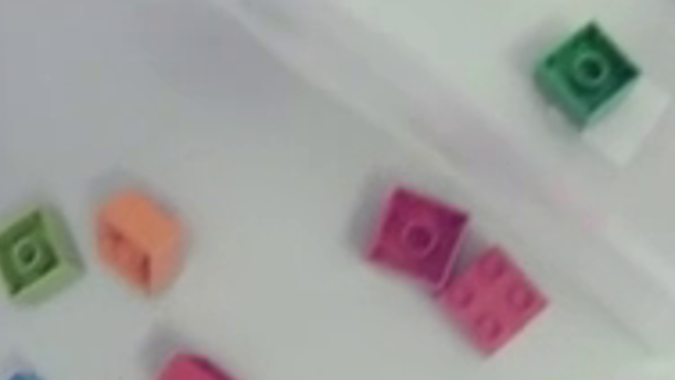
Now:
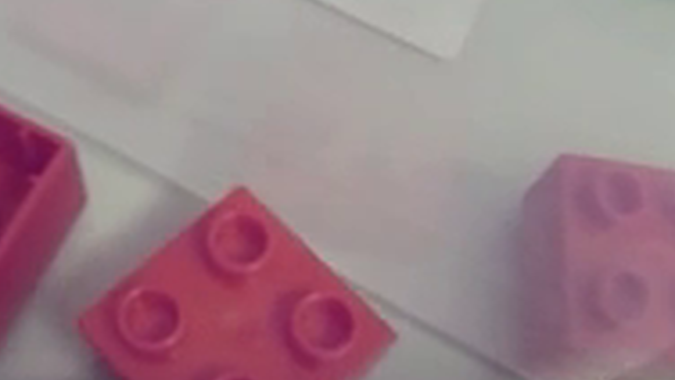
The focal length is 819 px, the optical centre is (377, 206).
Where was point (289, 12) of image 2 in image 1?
[560, 150]
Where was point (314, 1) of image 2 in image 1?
[571, 144]
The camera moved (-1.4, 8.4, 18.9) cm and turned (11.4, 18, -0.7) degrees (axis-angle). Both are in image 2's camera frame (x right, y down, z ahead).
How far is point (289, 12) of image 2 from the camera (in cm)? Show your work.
Match in image 1: (560, 150)
Lens distortion: small
Corrected for the turn = (560, 150) rotated by (-11.4, -18, 0.7) degrees = (299, 315)
Disparity in y = 315 - 12 = 303 px
Pixels from centre = 315 - 206 = 109 px
Depth = (focal length * move down - pixels from centre * move ahead) / disparity = (819 * 8.4 - 109 * 18.9) / 303 = (6879.6 - 2060.1) / 303 = 4819.5 / 303 = 15.9 cm
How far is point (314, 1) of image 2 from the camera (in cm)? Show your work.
Match in image 1: (571, 144)
Lens distortion: small
Corrected for the turn = (571, 144) rotated by (-11.4, -18, 0.7) degrees = (309, 309)
Disparity in y = 309 - 1 = 308 px
Pixels from centre = 309 - 206 = 103 px
Depth = (focal length * move down - pixels from centre * move ahead) / disparity = (819 * 8.4 - 103 * 18.9) / 308 = (6879.6 - 1946.7) / 308 = 4932.9 / 308 = 16.0 cm
